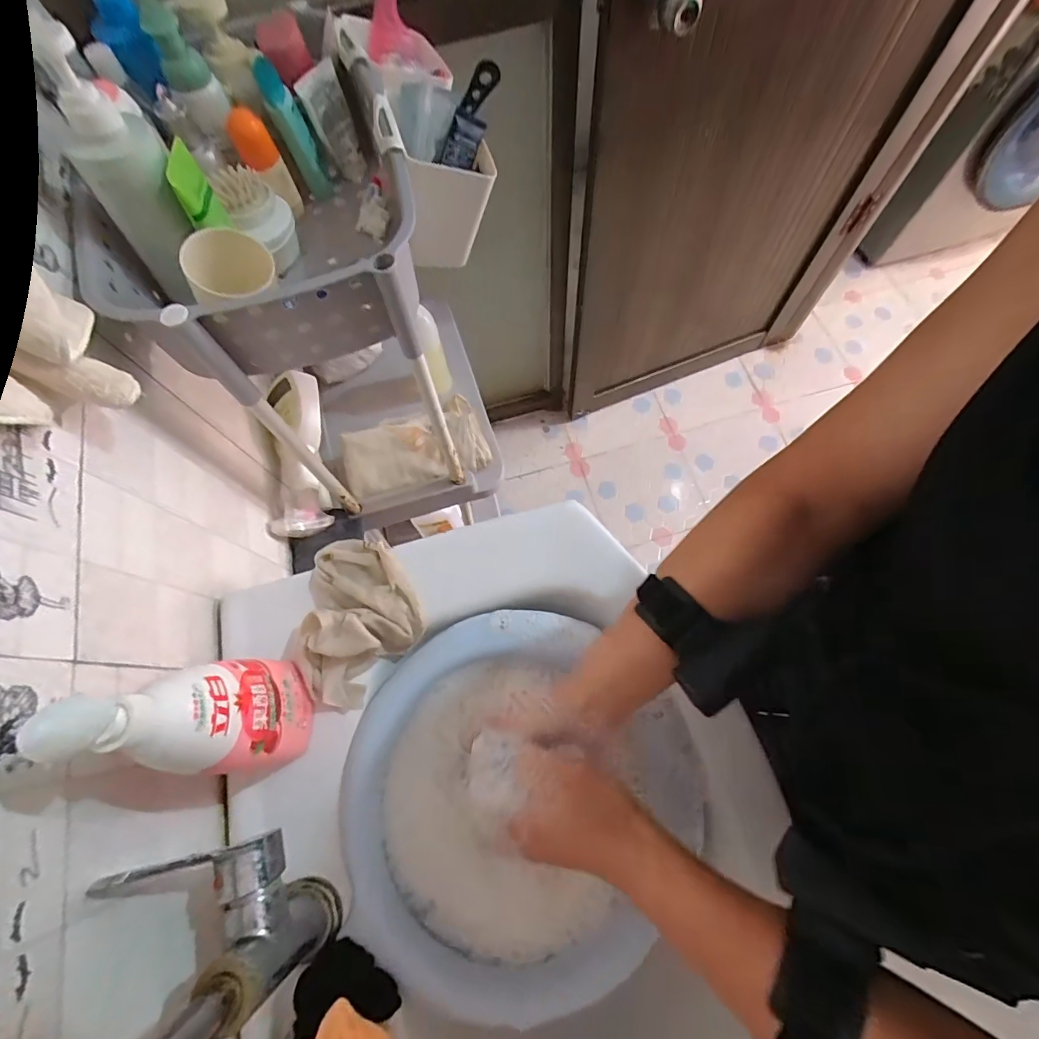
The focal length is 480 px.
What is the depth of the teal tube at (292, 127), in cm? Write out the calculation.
Endpoints: (256, 55), (327, 197)
True size ≈ 17.9 cm
Apparent size = √((327 - 256)² + (197 - 55)²) = 159 px
Depth = focal length · true size / apparent size = 480 · 17.9 / 159 = 54.0 cm
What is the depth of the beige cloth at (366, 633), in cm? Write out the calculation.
Endpoints: (355, 539), (355, 710)
True size ≈ 16.2 cm
Apparent size = 710 - 539 = 171 px
Depth = focal length · true size / apparent size = 480 · 16.2 / 171 = 45.5 cm
